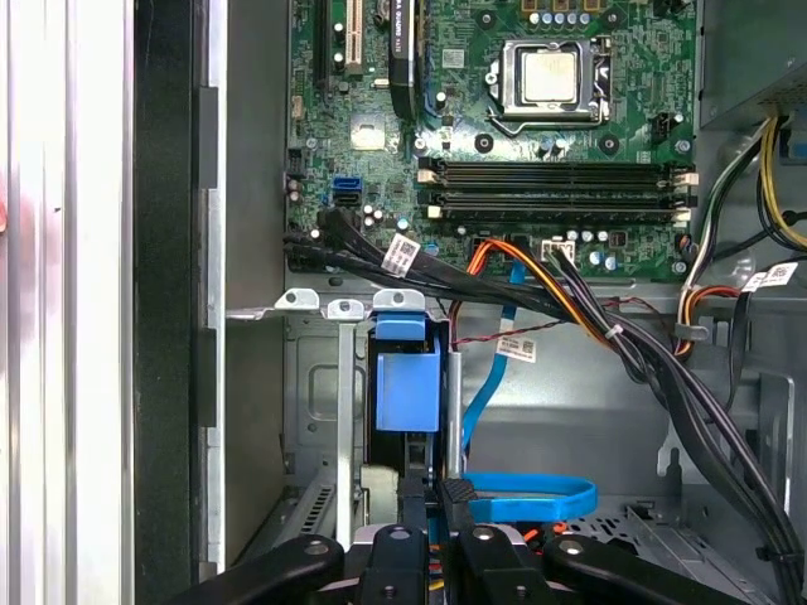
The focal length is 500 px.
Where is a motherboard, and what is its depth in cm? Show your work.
Pixel: (527, 122)
Edges: (288, 141), (694, 141)
Size in the image = 694 - 288 = 406 px
Real size ~ 24.7 cm
Depth = focal length * real size / size in the image = 500 * 24.7 / 406 = 30.4 cm
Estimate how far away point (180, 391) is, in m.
0.155
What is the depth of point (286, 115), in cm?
30.6
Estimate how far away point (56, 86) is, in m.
0.334
